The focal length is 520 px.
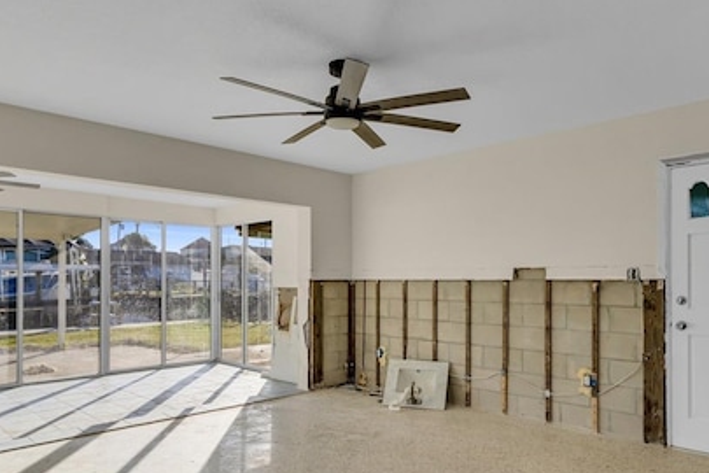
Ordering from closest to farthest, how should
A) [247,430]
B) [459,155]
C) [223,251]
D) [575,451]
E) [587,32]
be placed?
1. [587,32]
2. [575,451]
3. [247,430]
4. [459,155]
5. [223,251]

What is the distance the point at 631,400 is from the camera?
412 cm

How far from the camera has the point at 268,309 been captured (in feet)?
25.0

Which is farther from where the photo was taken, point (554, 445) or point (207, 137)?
point (207, 137)

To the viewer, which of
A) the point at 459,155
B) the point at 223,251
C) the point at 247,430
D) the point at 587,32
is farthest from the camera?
the point at 223,251

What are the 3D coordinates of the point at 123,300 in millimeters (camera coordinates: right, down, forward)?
(-3390, 966, 7702)

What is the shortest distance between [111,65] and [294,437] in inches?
122

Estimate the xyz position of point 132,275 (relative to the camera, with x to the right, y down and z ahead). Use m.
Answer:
(-3.30, 0.61, 7.82)

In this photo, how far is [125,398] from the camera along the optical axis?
19.1ft

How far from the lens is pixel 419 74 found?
11.6 feet

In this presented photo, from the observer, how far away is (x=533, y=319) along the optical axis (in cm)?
486

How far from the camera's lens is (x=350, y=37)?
3.03 metres

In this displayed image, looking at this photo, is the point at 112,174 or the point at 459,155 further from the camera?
the point at 459,155

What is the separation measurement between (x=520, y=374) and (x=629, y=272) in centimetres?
141

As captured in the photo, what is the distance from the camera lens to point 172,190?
5054mm

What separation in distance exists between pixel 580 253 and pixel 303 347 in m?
3.43

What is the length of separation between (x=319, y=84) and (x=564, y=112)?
2.06 m

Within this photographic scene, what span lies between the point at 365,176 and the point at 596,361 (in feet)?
11.6

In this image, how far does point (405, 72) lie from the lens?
3.52 meters

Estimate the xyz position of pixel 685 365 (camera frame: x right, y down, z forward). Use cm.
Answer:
(264, 103, 392)

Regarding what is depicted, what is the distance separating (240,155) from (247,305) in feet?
10.0

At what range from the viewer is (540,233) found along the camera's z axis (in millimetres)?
4870

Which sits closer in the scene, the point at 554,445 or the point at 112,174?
the point at 554,445
